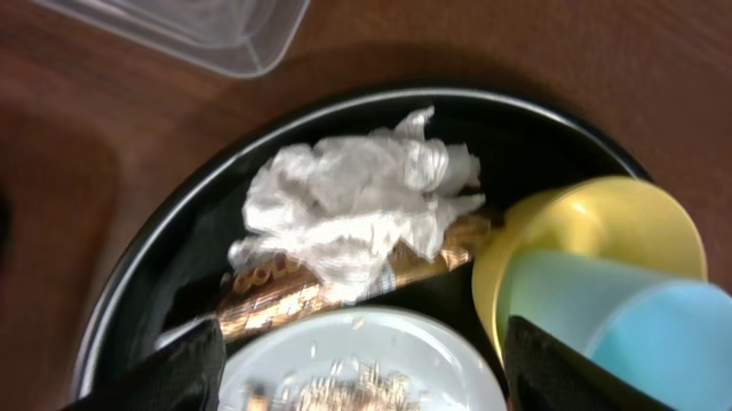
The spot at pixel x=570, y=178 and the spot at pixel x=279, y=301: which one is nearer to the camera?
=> spot at pixel x=279, y=301
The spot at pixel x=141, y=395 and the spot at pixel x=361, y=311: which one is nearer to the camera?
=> spot at pixel x=141, y=395
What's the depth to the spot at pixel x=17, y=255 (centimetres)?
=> 17.4
